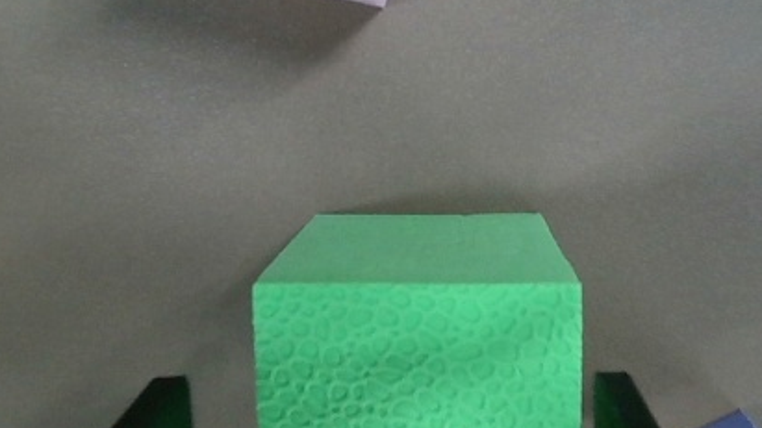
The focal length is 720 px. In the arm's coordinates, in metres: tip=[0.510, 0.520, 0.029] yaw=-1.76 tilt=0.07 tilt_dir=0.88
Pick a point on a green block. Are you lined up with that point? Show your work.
Green block: at (421, 338)
Spot straight below the gripper: (392, 390)
Gap right in the image ≈ 0.009 m
Gap up in the image ≈ 0.025 m
Image right, in the arm's axes = (cos(yaw), sin(yaw)) = (cos(-1.76), sin(-1.76)) = (-0.188, -0.982)
Image up, in the arm's axes = (-sin(yaw), cos(yaw)) = (0.982, -0.188)
Move = gap right × image right + gap up × image up = 0.009 × (-0.188, -0.982) + 0.025 × (0.982, -0.188) = (0.023, -0.014) m
New position = tip + move = (0.510, 0.520) + (0.023, -0.014) = (0.533, 0.506) m
Length of the move = √(0.023² + (-0.014)²) = 0.027 m
Lined up (within 0.02 m)? 0.027 ≥ 0.02, so no
